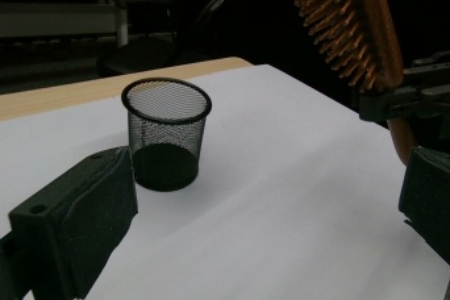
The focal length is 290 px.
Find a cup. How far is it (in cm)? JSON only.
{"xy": [167, 104], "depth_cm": 34.1}
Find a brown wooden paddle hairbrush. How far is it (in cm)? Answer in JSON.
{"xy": [349, 24], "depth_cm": 16.9}
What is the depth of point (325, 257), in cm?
30.9
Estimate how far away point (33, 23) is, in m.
1.39
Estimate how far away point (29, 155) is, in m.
0.32
